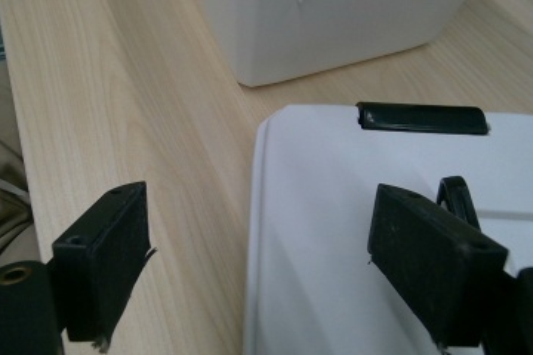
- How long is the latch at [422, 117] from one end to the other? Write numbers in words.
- three inches
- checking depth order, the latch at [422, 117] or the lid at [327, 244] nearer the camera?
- the lid
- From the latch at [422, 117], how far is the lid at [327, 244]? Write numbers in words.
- four inches
